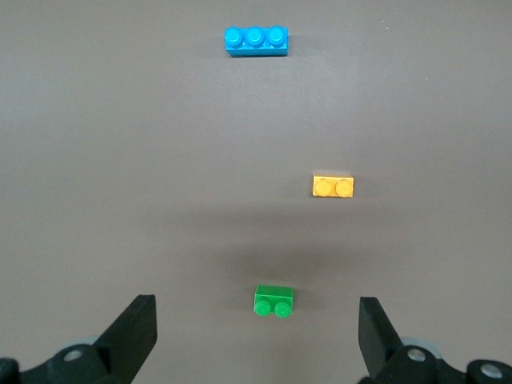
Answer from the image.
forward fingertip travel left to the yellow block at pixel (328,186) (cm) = 37.2
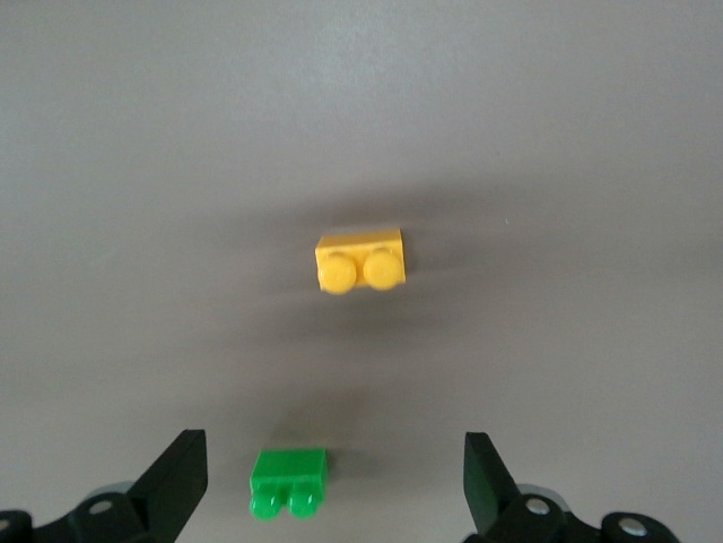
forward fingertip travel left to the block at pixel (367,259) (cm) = 14.6
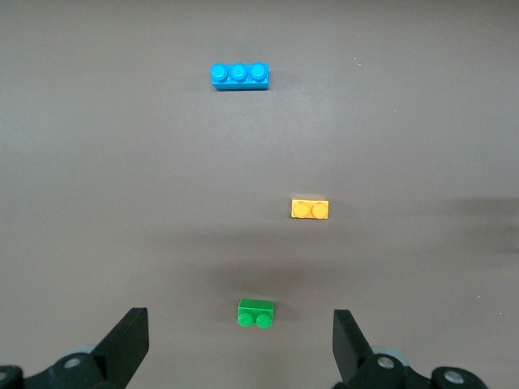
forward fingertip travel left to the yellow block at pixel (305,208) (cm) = 37.1
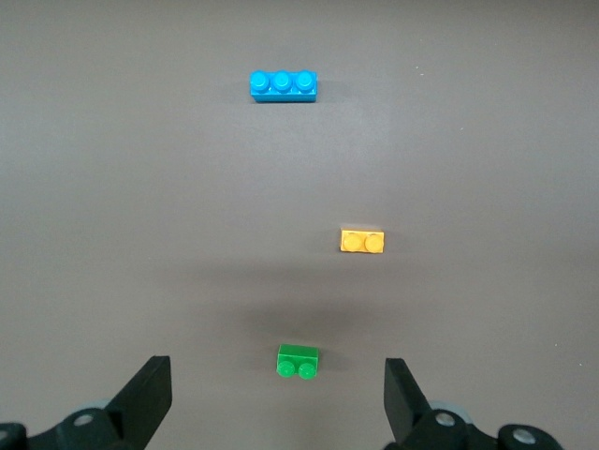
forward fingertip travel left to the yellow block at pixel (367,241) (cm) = 36.9
